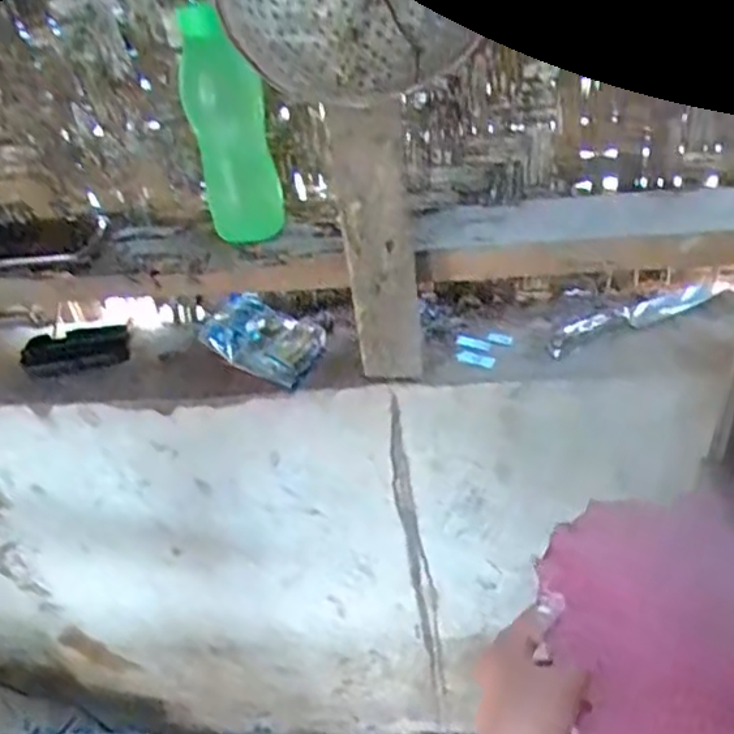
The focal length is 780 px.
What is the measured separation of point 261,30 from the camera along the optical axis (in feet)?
1.626

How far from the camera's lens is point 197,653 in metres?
1.118

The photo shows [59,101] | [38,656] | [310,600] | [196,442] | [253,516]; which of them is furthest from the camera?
[38,656]

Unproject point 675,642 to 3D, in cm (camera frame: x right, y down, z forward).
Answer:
(21.7, 19.3, 54.5)

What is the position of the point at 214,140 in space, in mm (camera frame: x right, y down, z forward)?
(-132, -197, 681)

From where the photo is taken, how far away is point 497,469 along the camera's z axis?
2.748 feet

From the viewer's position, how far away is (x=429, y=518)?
88.6 cm

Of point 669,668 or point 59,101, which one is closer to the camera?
point 669,668

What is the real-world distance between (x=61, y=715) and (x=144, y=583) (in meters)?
0.348

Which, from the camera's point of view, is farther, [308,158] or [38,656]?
[38,656]

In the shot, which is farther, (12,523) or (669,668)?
(12,523)

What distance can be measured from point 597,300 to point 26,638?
35.20 inches

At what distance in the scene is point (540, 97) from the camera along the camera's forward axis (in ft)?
2.396

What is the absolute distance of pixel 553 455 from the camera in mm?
824

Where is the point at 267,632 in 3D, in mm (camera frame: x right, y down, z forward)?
(-136, 366, 1074)

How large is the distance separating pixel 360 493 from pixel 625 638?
0.383 m

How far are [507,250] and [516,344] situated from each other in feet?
0.320

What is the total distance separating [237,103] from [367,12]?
220mm

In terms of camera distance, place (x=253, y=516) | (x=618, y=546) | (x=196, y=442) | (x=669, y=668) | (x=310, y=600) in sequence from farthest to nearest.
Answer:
1. (x=310, y=600)
2. (x=253, y=516)
3. (x=196, y=442)
4. (x=618, y=546)
5. (x=669, y=668)

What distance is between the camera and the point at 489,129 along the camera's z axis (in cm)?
74.8

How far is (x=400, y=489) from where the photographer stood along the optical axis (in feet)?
2.816

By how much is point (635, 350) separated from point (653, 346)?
0.018 meters

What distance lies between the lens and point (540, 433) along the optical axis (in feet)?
2.655
